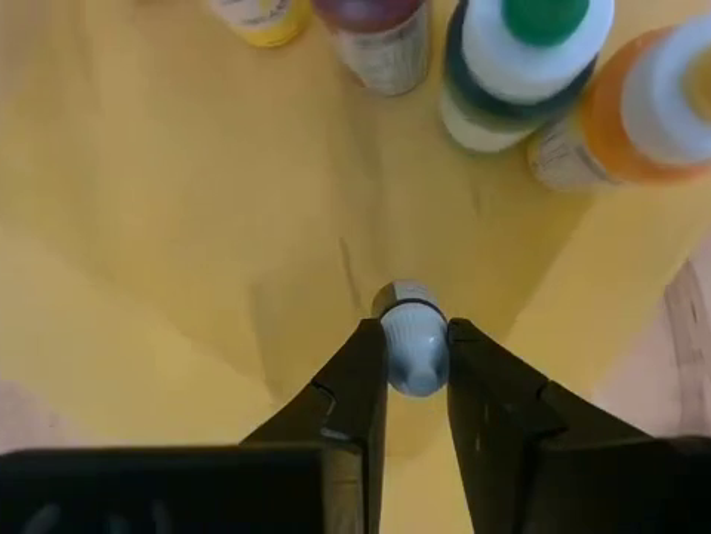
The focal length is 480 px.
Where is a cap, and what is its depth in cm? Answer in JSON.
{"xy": [544, 21], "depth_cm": 8.5}
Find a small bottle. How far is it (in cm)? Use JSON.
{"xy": [692, 97], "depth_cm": 8.7}
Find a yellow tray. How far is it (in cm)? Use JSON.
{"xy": [211, 192], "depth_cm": 19.9}
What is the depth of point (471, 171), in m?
0.19
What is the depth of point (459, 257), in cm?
19.2
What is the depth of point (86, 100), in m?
0.20
